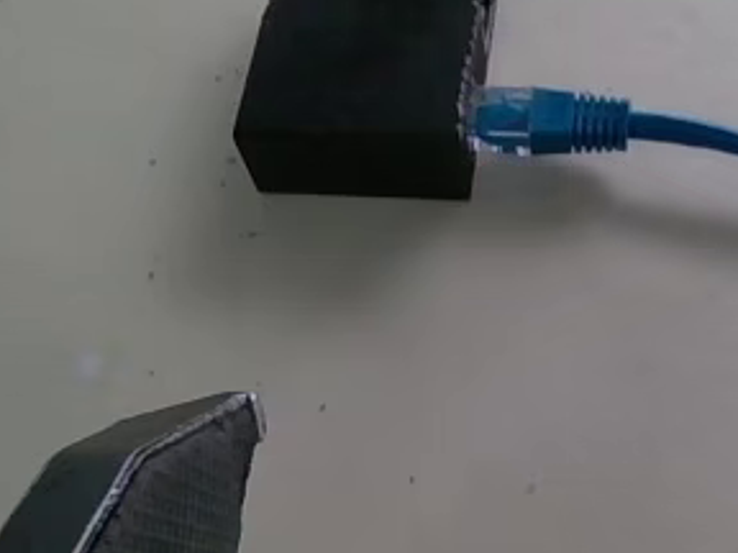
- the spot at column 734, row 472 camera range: 15.9 centimetres
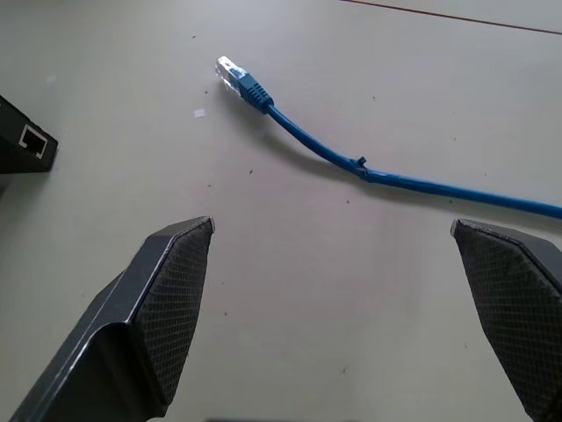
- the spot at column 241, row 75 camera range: 18.4 centimetres
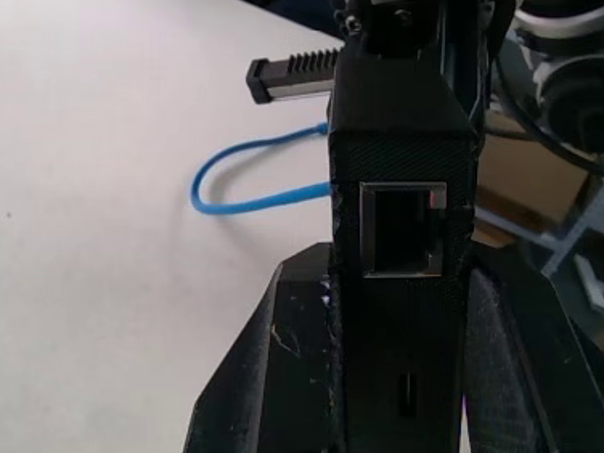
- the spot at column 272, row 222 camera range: 35.3 centimetres
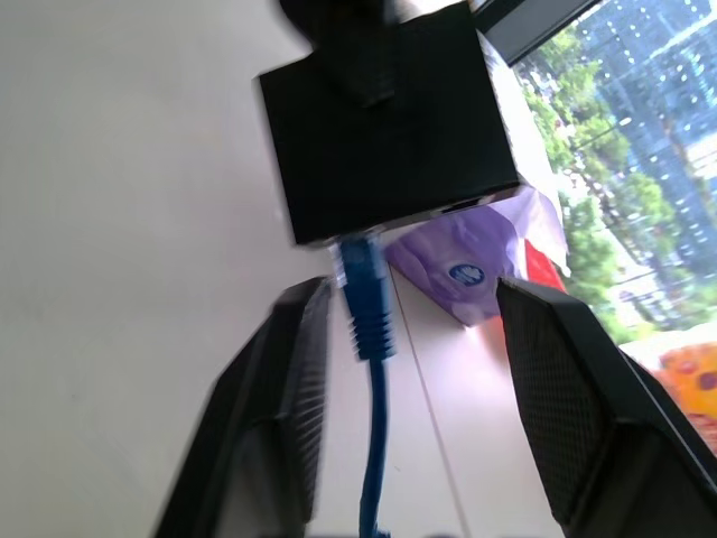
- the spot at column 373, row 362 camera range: 11.0 centimetres
